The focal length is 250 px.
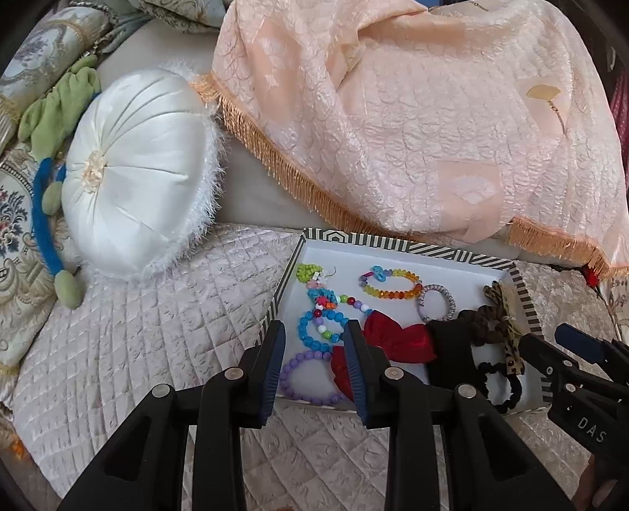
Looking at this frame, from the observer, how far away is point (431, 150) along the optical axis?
0.289m

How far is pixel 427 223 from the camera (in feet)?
0.988

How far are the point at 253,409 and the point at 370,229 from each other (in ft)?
1.030

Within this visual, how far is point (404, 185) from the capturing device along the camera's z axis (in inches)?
12.27

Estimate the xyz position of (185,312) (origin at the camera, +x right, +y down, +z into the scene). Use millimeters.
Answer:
(-169, 74, 283)

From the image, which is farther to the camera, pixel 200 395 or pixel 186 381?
pixel 186 381

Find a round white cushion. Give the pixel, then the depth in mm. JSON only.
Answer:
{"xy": [140, 176], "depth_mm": 255}

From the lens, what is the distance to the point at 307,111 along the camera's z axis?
0.273 m

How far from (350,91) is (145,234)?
0.351 metres

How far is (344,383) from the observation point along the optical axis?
19.7cm

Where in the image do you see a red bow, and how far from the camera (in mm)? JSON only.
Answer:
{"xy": [395, 342], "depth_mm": 221}

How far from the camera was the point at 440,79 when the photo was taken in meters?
0.265

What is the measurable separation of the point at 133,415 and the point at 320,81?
0.320 m

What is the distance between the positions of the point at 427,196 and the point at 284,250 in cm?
22.6

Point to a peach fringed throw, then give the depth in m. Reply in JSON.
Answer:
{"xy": [415, 116], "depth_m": 0.283}

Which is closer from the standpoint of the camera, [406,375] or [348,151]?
[406,375]

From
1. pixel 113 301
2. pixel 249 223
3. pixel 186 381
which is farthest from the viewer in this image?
pixel 249 223

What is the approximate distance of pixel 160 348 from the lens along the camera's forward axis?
242 millimetres

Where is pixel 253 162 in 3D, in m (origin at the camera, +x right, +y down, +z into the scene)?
(-0.100, -0.155, 0.378)

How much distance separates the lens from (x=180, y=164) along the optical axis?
271 millimetres
